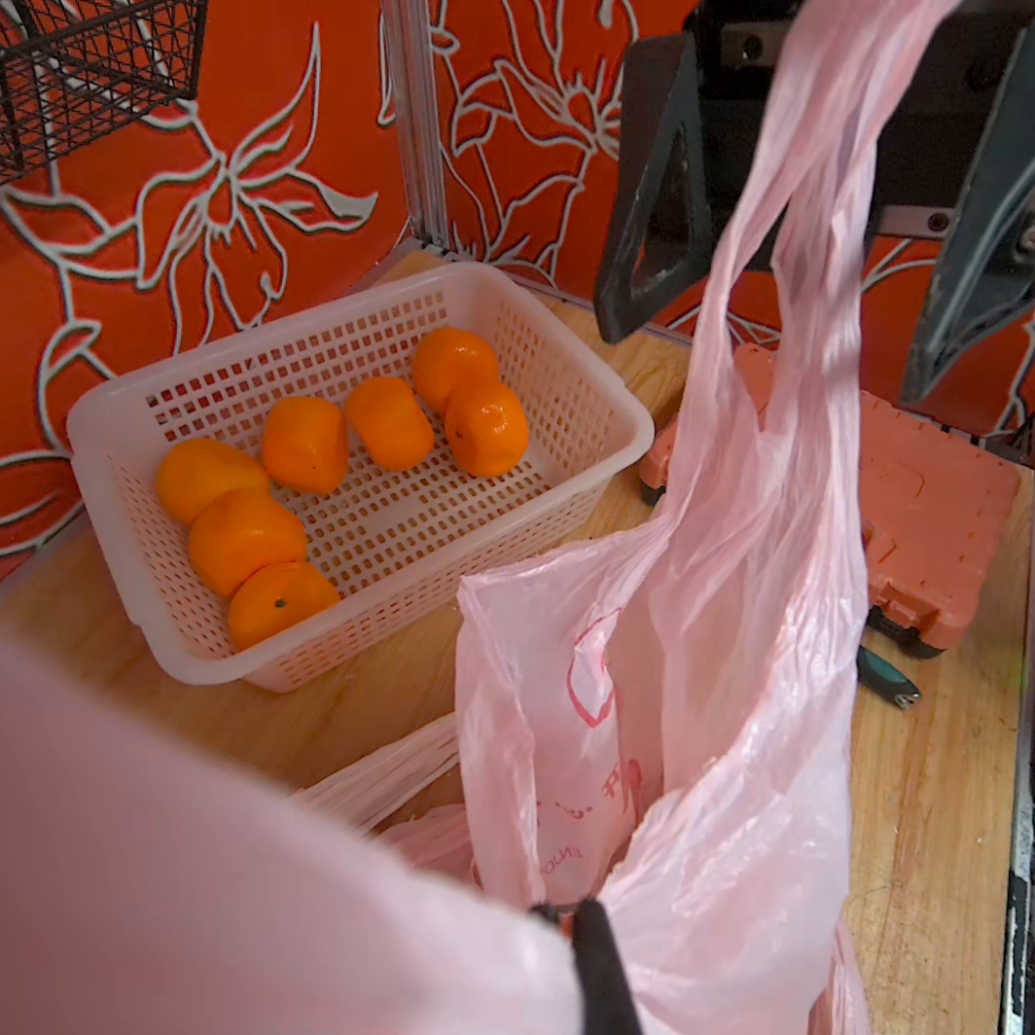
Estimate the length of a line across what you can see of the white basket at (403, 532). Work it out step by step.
True size: about 36.0 cm
Edge pixels: (111, 571), (610, 371)
Size in pixels = sqrt((610 - 111)^2 + (571 - 371)^2) = 538 px
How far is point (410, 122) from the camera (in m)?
0.762
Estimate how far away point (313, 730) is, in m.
0.444
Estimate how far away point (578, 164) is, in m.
0.725
